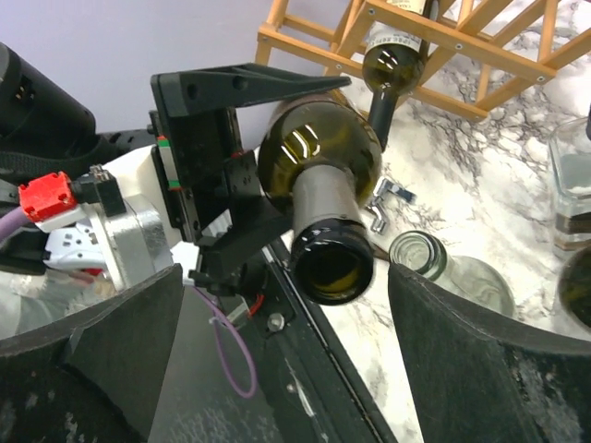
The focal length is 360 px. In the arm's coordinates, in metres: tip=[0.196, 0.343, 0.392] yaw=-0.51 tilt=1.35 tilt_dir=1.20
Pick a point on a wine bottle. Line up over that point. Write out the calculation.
Wine bottle: pixel (320, 152)
Spot straight below the gripper: (452, 350)
Offset right in the image ~ 0.010 m (measured in the arm's xy plane; from this camera angle, the point appears left of the landing spot)
Offset up in the image ~ 0.066 m
Image right, in the arm's axes = (cos(yaw), sin(yaw)) = (cos(-0.51), sin(-0.51)) = (0.873, -0.488)
Image up, in the arm's axes = (-sin(yaw), cos(yaw)) = (0.488, 0.873)
Move = offset right * image right + offset up * image up = 0.010 * (0.873, -0.488) + 0.066 * (0.488, 0.873) = (0.041, 0.053) m
Target = tip + move = (0.196, 0.343) + (0.041, 0.053) = (0.237, 0.396) m
Length of the move = sqrt(0.041**2 + 0.053**2) = 0.067 m
Lined up before the move (within 0.02 m)? 0.067 >= 0.02, so no
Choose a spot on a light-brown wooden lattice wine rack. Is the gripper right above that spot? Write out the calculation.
Light-brown wooden lattice wine rack: pixel (463, 36)
Spot straight below the gripper: (452, 350)
Offset right in the image ~ 0.096 m
Offset up in the image ~ 0.299 m
Image right, in the arm's axes = (cos(yaw), sin(yaw)) = (cos(-0.51), sin(-0.51)) = (0.873, -0.488)
Image up, in the arm's axes = (-sin(yaw), cos(yaw)) = (0.488, 0.873)
Move = offset right * image right + offset up * image up = 0.096 * (0.873, -0.488) + 0.299 * (0.488, 0.873) = (0.230, 0.214) m
Target = tip + move = (0.196, 0.343) + (0.230, 0.214) = (0.426, 0.557) m
Length of the move = sqrt(0.230**2 + 0.214**2) = 0.314 m
Lined up (within 0.02 m)? 0.314 >= 0.02, so no
